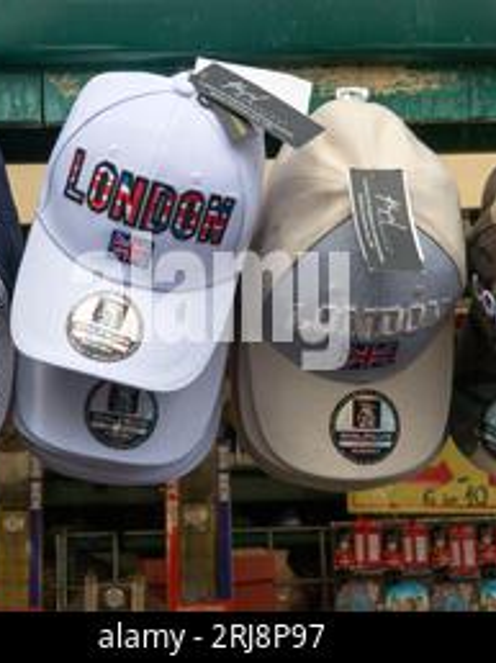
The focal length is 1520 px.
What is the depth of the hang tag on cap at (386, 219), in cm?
164.7
